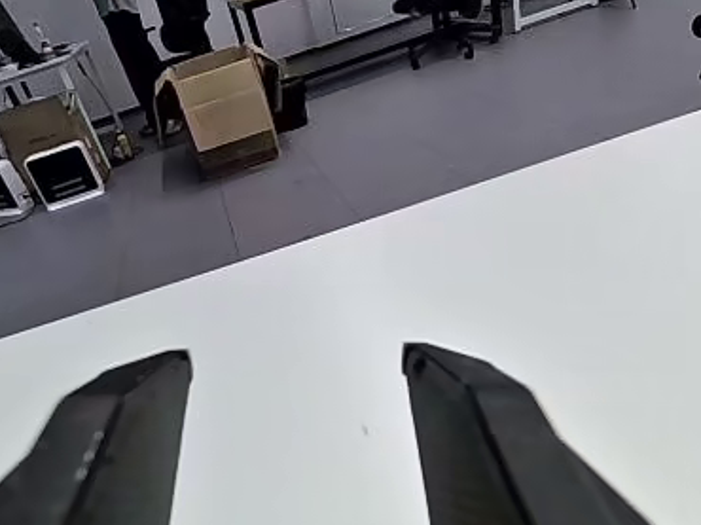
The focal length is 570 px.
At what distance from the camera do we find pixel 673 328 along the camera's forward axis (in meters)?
0.267

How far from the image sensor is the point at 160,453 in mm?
79

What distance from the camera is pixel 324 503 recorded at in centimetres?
22.4

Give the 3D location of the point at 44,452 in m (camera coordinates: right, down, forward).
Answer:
(-0.036, 0.022, 0.064)

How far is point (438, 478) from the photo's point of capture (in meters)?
0.081

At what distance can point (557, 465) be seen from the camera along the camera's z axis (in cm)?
6.4

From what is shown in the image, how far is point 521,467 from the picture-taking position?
0.207 ft

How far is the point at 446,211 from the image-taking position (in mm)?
415

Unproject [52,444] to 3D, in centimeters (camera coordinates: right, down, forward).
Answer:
(-3.5, 2.1, 6.5)

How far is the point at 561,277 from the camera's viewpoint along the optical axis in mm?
320

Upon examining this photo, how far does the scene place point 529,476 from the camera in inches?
2.43

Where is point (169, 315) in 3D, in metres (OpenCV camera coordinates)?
(-0.123, 0.036, 0.382)
